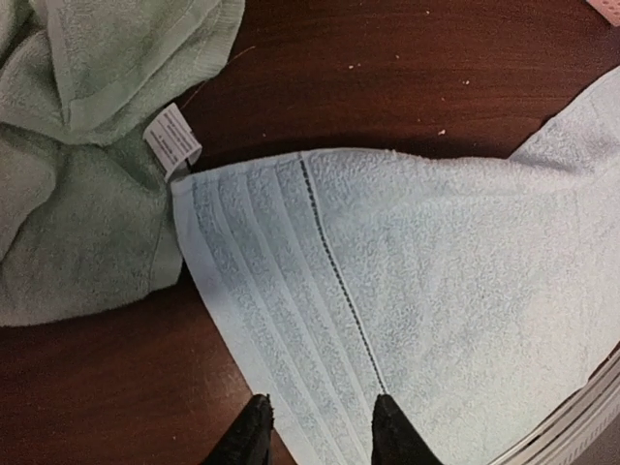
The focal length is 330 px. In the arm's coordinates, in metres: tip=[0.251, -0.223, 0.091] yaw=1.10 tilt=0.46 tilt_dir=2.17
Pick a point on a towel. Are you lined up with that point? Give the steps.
Towel: at (450, 286)
Spot straight below the gripper: (286, 334)
Gap right in the image ≈ 0.105 m
Gap up in the image ≈ 0.023 m
Image right, in the arm's axes = (cos(yaw), sin(yaw)) = (cos(1.10), sin(1.10)) = (0.454, 0.891)
Image up, in the arm's axes = (-sin(yaw), cos(yaw)) = (-0.891, 0.454)
Move = gap right × image right + gap up × image up = 0.105 × (0.454, 0.891) + 0.023 × (-0.891, 0.454) = (0.027, 0.104) m
Goal = tip + move = (0.251, -0.223) + (0.027, 0.104) = (0.278, -0.119) m
Length of the move = √(0.027² + 0.104²) = 0.107 m
Lined up (within 0.02 m)? 0.107 ≥ 0.02, so no
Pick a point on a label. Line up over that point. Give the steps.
Label: at (172, 142)
Spot straight below the gripper: (286, 334)
Gap right in the image ≈ -0.058 m
Gap up in the image ≈ 0.098 m
Image right, in the arm's axes = (cos(yaw), sin(yaw)) = (cos(1.10), sin(1.10)) = (0.454, 0.891)
Image up, in the arm's axes = (-sin(yaw), cos(yaw)) = (-0.891, 0.454)
Move = gap right × image right + gap up × image up = -0.058 × (0.454, 0.891) + 0.098 × (-0.891, 0.454) = (-0.114, -0.007) m
Goal = tip + move = (0.251, -0.223) + (-0.114, -0.007) = (0.137, -0.230) m
Length of the move = √((-0.114)² + (-0.007)²) = 0.114 m
Lined up to begin with (within 0.02 m)? 0.114 ≥ 0.02, so no
